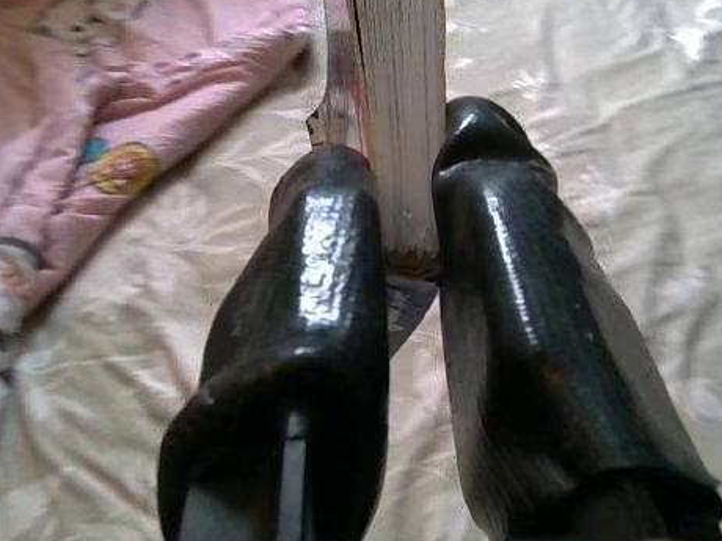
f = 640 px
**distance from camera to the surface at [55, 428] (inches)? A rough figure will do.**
20 in from the camera.

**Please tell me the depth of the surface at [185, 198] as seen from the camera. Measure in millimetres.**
675 mm or so.

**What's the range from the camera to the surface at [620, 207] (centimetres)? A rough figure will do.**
Approximately 55 cm.

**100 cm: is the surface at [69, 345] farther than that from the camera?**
Nope.

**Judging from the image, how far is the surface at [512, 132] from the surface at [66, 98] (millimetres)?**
Around 815 mm.

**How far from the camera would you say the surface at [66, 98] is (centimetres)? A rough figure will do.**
It's roughly 77 cm from the lens.

